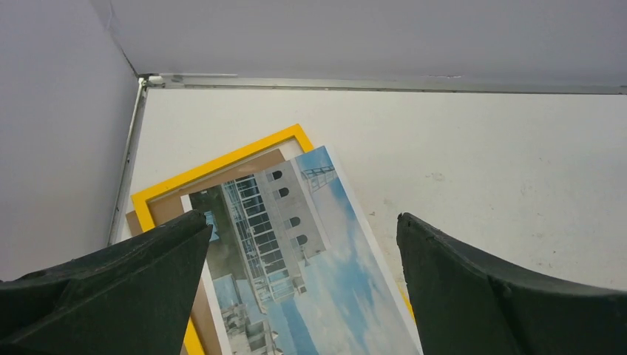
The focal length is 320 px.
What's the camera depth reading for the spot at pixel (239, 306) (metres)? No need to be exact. 0.52
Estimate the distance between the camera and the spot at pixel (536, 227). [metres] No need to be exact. 0.61
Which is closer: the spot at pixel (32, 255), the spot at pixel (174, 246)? spot at pixel (174, 246)
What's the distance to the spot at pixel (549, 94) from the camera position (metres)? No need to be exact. 0.74
